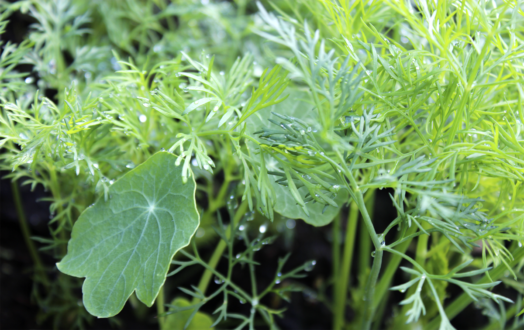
Do you know how wide the green stem at (28, 234) is in centimeters? Return JSON.
=> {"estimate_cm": 0.3}
What distance is the green stem at (28, 234) from the camera at in centimeters? Return JSON.
=> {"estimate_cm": 18.5}
Guess how far the small green leaflet at (132, 235) is from the lens. In centimeters, please. Return JSON.
=> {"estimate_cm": 13.3}
Figure out the length of the small green leaflet at (132, 235). In centimeters, please. Return JSON.
=> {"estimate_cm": 4.8}
